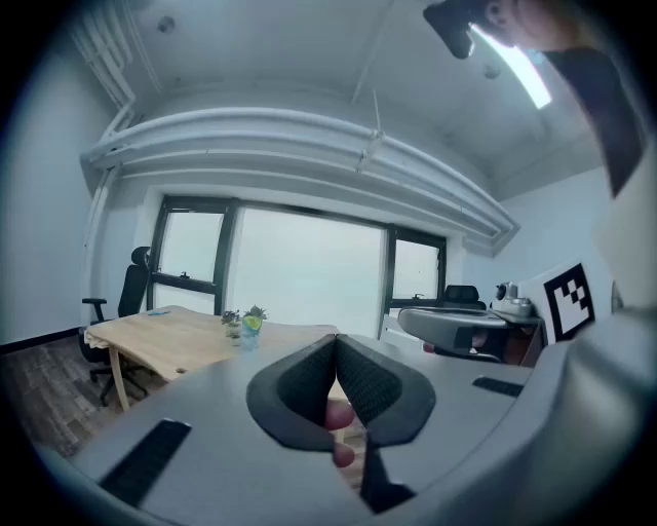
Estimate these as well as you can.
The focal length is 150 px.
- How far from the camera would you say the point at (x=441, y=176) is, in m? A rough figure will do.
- 1.0 metres.
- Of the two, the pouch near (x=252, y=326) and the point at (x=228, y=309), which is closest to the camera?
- the pouch near (x=252, y=326)
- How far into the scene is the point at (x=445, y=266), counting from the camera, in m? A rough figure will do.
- The depth is 1.8 metres.
